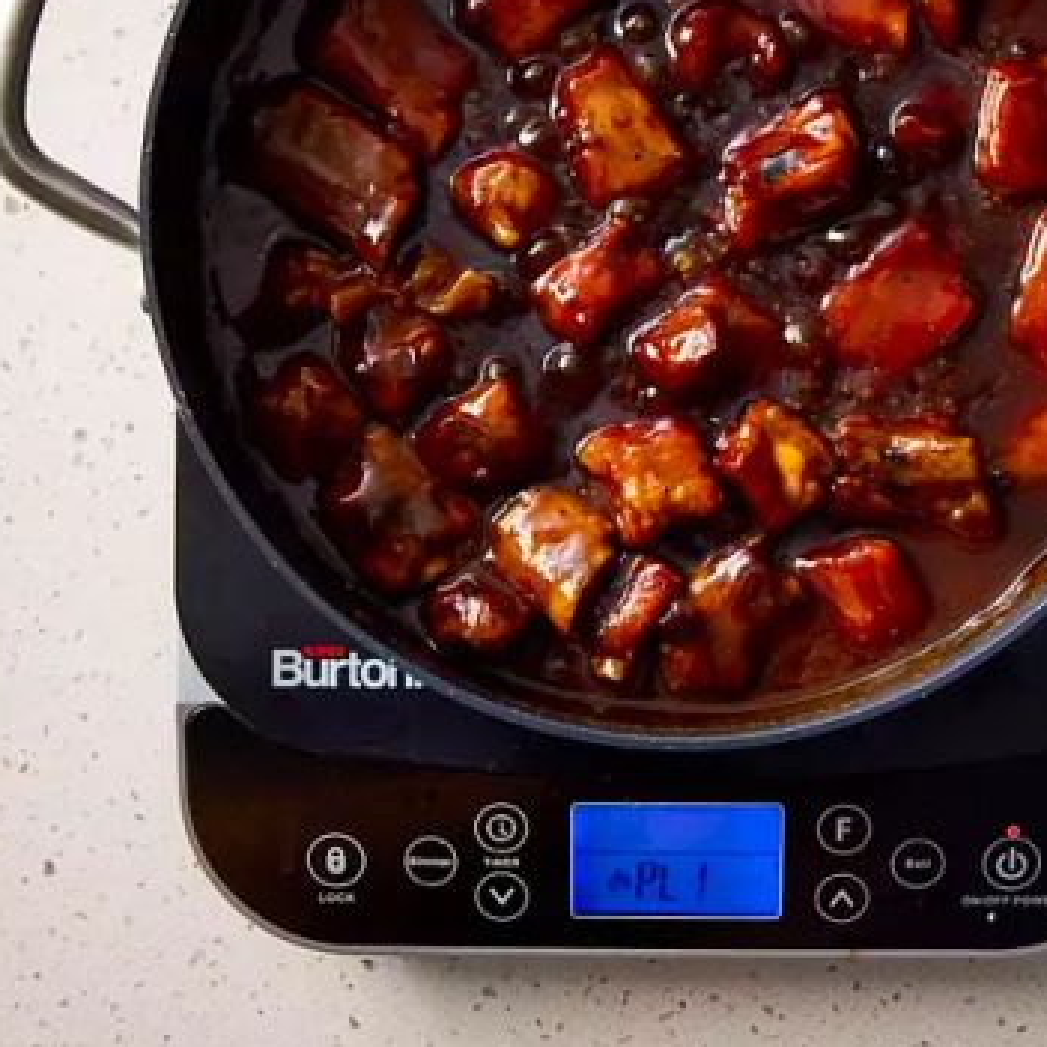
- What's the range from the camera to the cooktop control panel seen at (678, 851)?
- 100.3 centimetres
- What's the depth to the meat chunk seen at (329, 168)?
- 96.4 centimetres
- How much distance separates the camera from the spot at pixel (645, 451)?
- 95.9 centimetres
